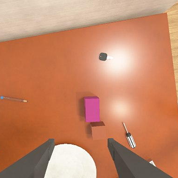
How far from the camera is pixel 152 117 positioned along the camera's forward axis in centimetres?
52.6

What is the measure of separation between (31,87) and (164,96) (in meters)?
0.475

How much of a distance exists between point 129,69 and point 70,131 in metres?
0.306

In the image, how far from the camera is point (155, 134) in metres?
0.532

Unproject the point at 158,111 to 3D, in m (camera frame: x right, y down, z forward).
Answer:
(0.250, 0.081, 0.526)

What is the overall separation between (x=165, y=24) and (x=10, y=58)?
0.550 m

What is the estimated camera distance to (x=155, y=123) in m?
0.529

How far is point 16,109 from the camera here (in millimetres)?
485

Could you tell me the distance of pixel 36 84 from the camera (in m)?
0.484

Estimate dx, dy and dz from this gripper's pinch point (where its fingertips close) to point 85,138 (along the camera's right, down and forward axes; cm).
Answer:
(-0.4, 11.8, 34.6)

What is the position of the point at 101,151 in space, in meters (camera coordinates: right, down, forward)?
(0.046, 0.231, 0.522)

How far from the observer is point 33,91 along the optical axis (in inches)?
19.10

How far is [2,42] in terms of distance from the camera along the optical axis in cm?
46.4

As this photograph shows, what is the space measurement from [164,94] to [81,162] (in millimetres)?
388

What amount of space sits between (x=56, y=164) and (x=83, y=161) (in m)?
0.100

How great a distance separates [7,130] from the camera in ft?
1.602

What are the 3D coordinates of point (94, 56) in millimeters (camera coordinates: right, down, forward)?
(18, -114, 493)

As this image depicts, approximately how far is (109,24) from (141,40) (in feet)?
0.408

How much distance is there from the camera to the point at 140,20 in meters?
0.496
